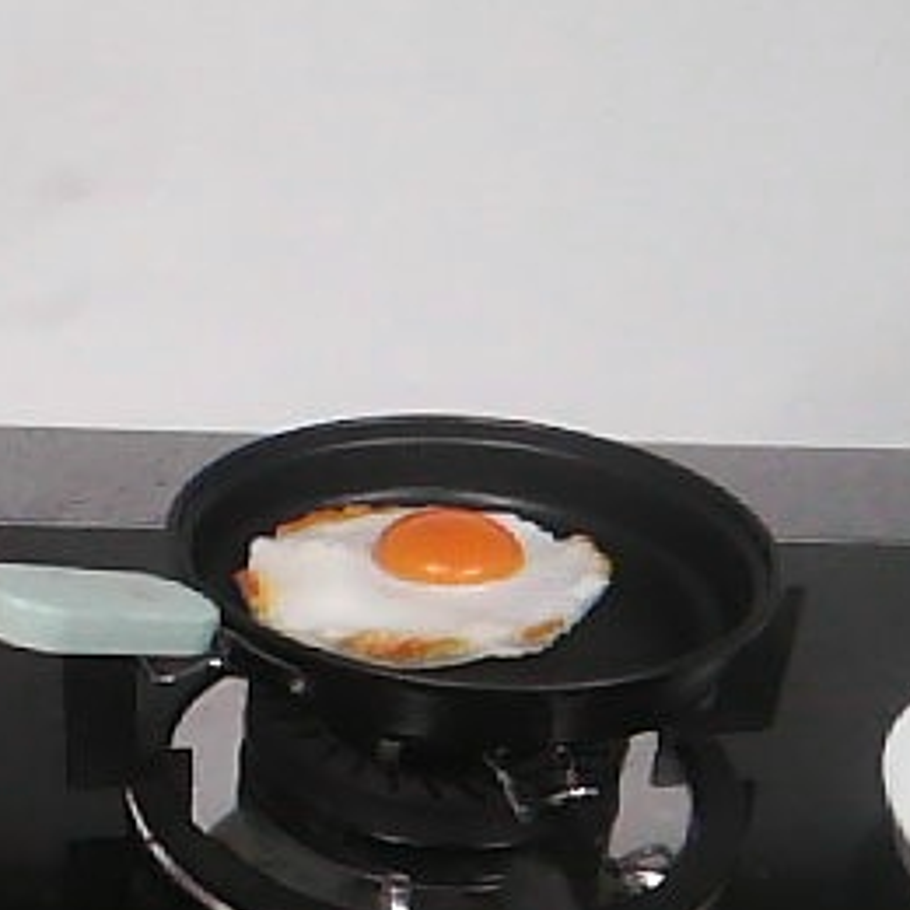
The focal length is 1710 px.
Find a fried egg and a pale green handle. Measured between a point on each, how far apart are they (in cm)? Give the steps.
Fried egg: pixel (379, 582), depth ≈ 47.1 cm
Pale green handle: pixel (36, 607), depth ≈ 36.7 cm
Difference across the image ≈ 8.5 cm
Depth difference = 47.1 − 36.7 = 10.4 cm
Total distance = √(difference across the image² + depth difference²) = √(8.5² + 10.4²) = 13.4 cm
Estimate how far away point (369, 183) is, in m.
0.685
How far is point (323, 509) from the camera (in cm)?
52.0
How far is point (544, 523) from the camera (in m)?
0.516
